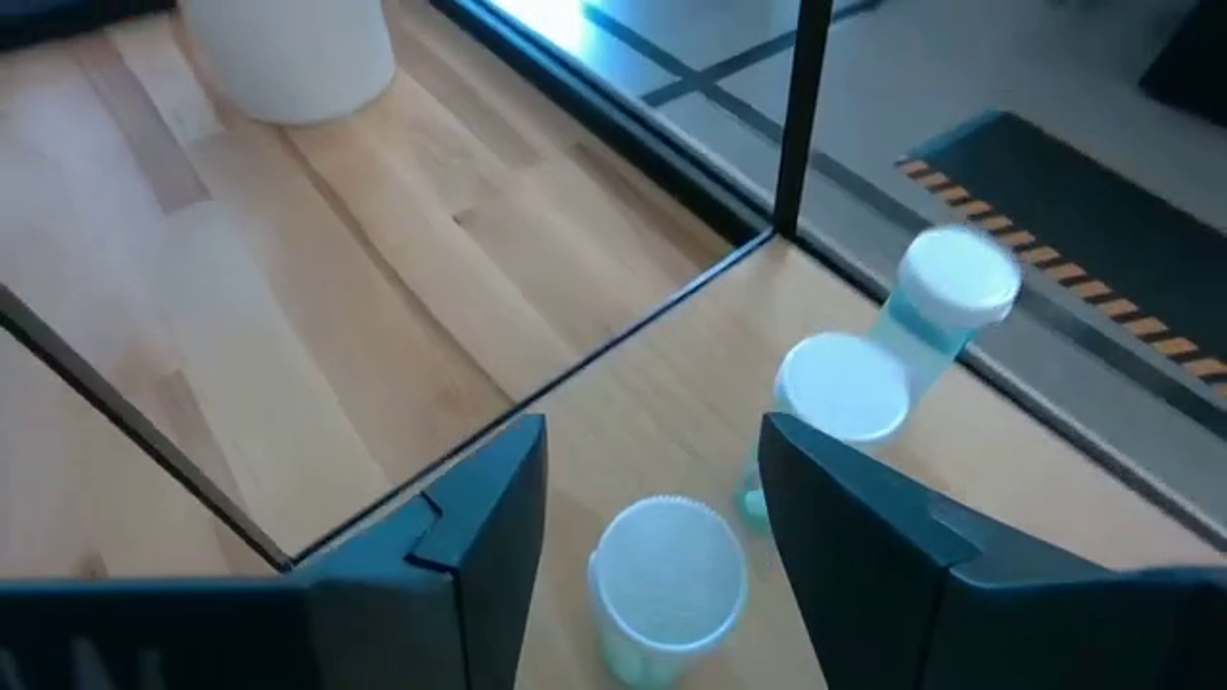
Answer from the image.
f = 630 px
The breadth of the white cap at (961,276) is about 26 mm.
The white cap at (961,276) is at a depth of 150 mm.
